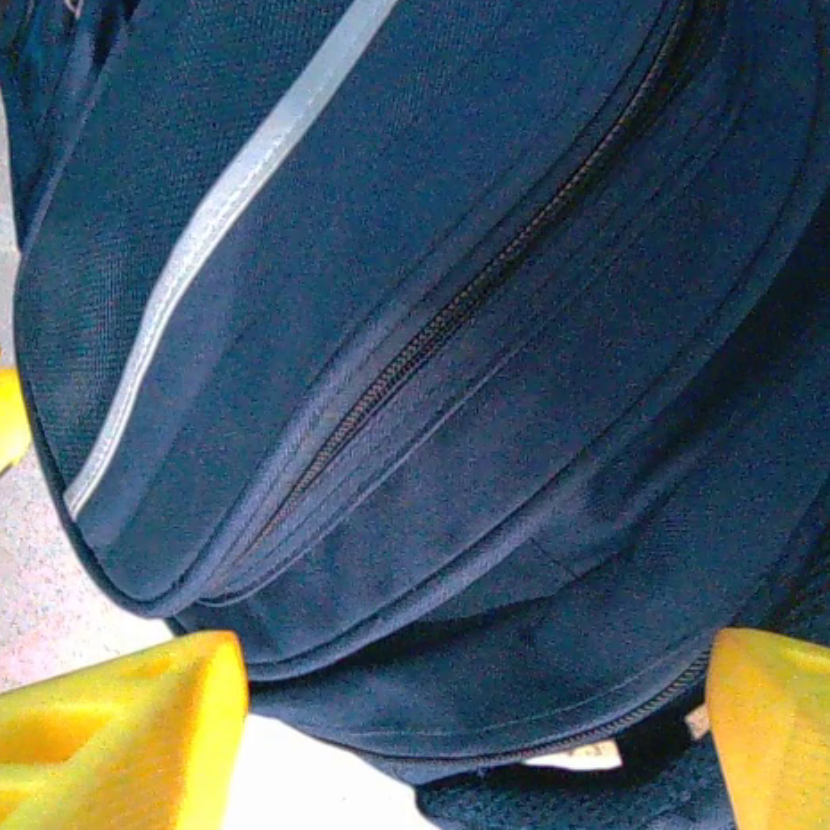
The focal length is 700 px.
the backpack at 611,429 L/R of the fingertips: right
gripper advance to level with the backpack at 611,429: 3.7 cm
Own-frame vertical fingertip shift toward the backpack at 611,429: up
